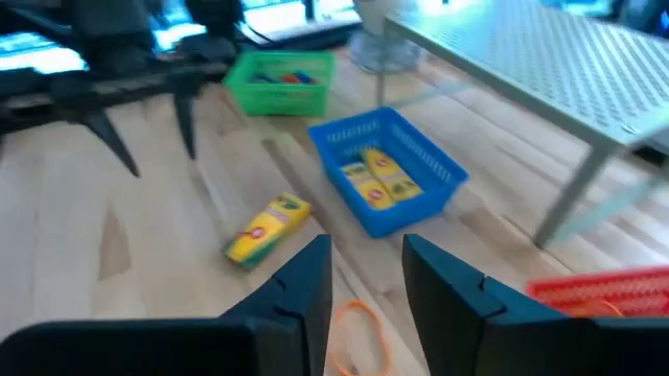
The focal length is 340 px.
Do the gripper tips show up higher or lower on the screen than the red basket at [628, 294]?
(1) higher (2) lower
(1) higher
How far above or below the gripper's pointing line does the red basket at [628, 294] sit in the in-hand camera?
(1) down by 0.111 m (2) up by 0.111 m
(1) down by 0.111 m
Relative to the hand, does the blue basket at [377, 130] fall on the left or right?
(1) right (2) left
(1) right
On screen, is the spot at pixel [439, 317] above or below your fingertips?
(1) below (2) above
(1) below
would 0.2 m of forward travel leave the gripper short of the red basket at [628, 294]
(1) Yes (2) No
(2) No
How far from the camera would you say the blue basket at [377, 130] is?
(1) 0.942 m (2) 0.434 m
(2) 0.434 m
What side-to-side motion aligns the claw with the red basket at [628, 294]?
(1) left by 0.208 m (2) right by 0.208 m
(2) right by 0.208 m
